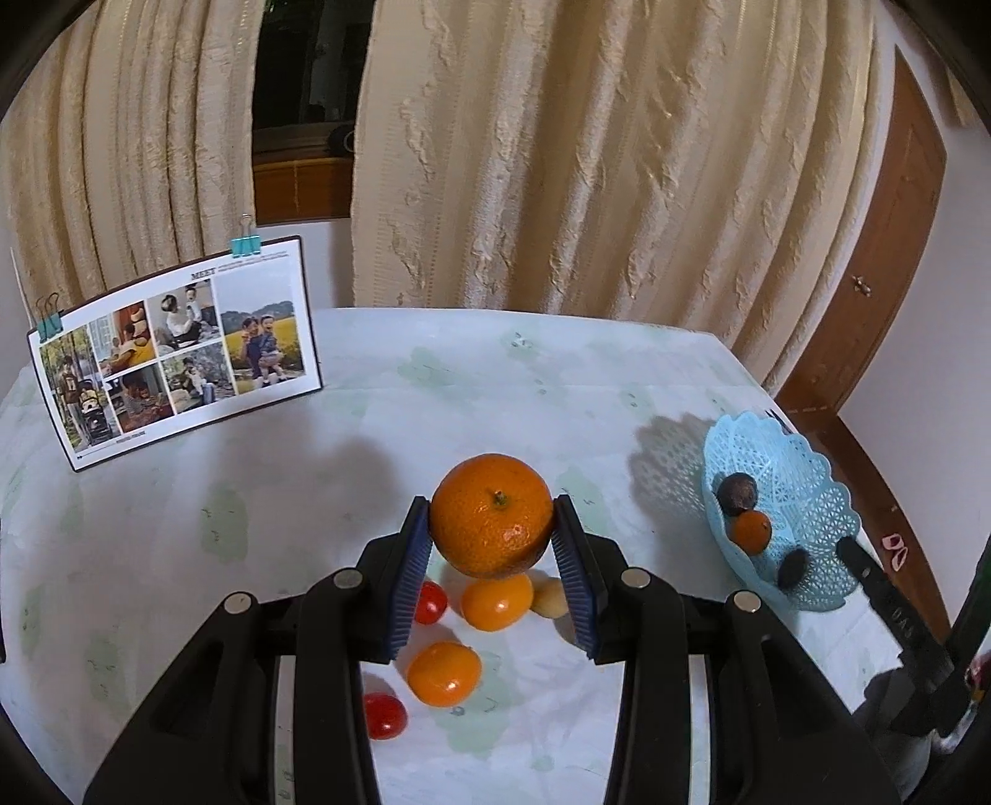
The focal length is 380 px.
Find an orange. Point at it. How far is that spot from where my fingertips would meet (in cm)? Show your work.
Where the fingertips would meet: at (490, 509), depth ≈ 13.1 cm
Orange: at (490, 507), depth ≈ 10.7 cm
Forward = object depth - fingertip depth = 10.7 - 13.1 = -2.4 cm
Right of the fingertips ≈ 0.0 cm
Down from the fingertips ≈ -0.7 cm
Distance = sqrt(forward^2 + right^2 + down^2) = sqrt((-2.4)^2 + 0.0^2 + (-0.7)^2) = 2.5 cm
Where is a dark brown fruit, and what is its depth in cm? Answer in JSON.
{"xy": [737, 490], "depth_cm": 28.5}
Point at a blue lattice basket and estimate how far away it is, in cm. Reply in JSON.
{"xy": [810, 513], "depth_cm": 28.3}
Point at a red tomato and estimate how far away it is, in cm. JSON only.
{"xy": [432, 605], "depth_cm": 19.5}
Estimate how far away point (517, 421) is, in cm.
34.3
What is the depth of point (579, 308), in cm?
75.2
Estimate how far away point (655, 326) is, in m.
0.52
